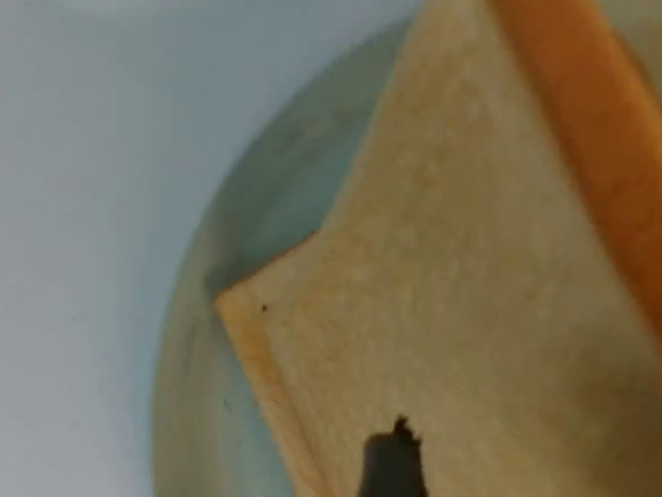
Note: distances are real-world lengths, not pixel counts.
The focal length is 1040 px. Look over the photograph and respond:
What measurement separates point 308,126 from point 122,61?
7.2 centimetres

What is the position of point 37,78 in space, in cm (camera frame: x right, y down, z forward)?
(-9.2, -5.3, 32.2)

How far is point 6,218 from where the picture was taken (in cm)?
31.5

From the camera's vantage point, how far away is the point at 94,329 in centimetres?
29.1

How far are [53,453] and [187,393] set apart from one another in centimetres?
5.5

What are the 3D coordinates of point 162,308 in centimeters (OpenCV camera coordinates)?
(-4.6, 1.6, 28.3)

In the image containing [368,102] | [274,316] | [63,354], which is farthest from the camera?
[63,354]

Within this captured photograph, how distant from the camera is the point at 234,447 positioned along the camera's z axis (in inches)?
10.18

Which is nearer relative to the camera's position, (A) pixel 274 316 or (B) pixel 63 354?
(A) pixel 274 316

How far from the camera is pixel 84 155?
30.7 cm

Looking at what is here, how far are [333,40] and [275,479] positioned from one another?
11.5cm

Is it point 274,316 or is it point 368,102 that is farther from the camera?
point 368,102

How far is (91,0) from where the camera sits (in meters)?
0.32

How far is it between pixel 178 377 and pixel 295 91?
0.269ft

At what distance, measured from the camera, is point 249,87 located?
28.7 centimetres

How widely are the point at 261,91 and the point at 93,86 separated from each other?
60 mm

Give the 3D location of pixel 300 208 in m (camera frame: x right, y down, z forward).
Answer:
(-0.008, -0.010, 0.267)

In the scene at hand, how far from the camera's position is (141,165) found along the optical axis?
0.30 metres

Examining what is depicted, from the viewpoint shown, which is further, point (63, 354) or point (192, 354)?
point (63, 354)

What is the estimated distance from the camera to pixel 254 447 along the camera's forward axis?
25.7 centimetres

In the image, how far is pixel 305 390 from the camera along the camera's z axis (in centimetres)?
23.2

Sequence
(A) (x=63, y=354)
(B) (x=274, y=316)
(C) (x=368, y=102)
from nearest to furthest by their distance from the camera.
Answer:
(B) (x=274, y=316)
(C) (x=368, y=102)
(A) (x=63, y=354)

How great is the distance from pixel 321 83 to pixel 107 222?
7.7cm
